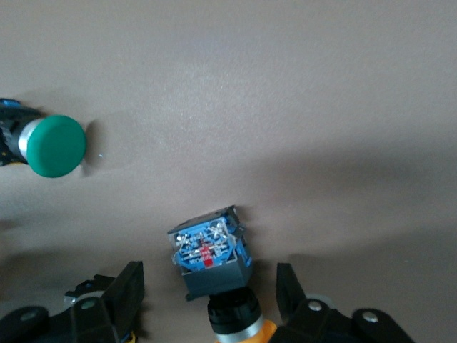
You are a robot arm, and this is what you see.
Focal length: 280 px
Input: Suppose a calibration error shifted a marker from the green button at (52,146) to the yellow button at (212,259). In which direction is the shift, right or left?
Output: Right
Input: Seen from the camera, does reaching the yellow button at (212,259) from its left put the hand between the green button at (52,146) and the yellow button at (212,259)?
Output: Yes
